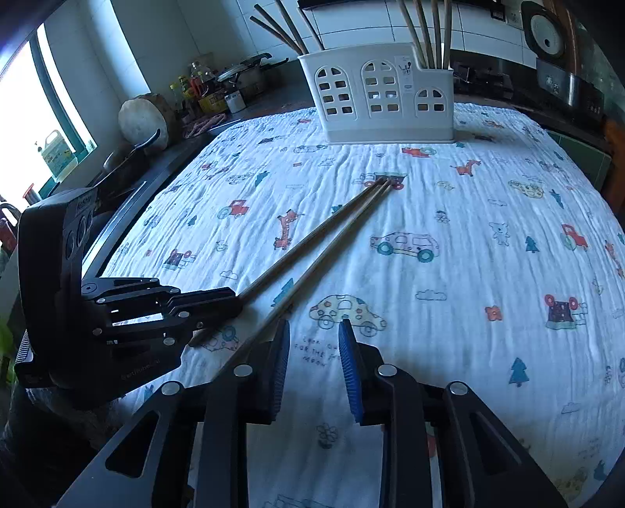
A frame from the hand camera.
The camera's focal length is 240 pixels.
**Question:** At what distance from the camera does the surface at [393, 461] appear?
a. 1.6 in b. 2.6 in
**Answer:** a

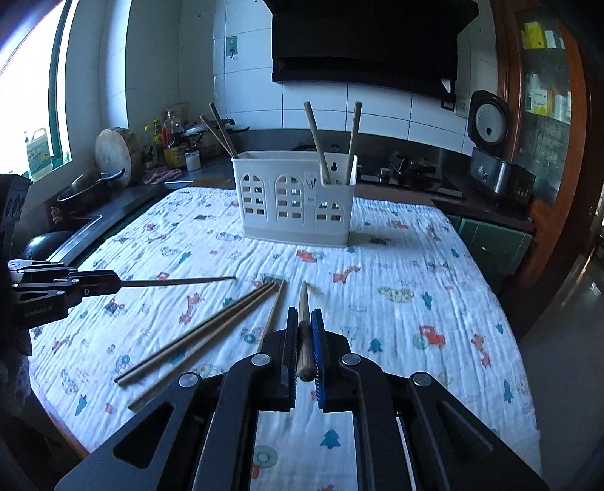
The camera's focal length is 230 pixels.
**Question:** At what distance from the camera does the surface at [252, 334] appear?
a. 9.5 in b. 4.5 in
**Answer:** a

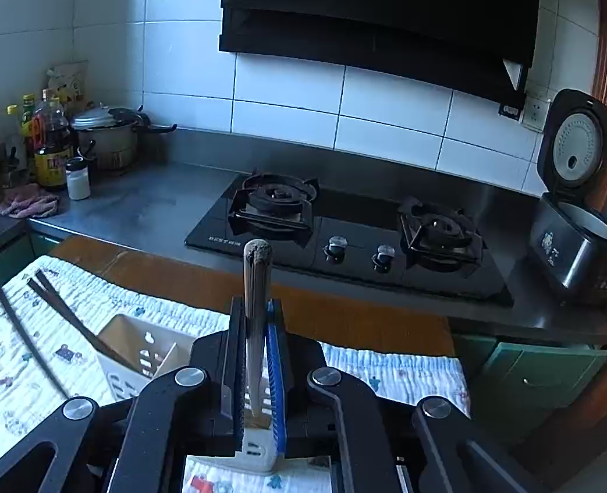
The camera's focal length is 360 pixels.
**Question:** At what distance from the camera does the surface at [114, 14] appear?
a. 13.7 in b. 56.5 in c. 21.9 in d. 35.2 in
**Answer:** d

